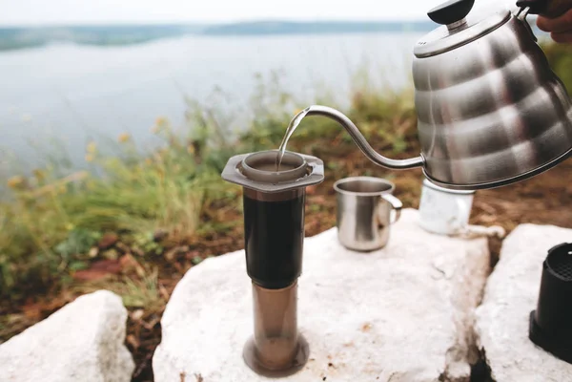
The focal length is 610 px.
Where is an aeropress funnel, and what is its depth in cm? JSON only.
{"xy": [274, 252], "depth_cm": 58.7}
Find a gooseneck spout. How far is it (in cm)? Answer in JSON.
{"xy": [362, 139], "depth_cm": 57.9}
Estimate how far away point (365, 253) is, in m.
0.856
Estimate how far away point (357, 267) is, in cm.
82.3
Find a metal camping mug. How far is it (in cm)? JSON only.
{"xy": [365, 212], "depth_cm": 81.8}
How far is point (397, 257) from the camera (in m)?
0.845
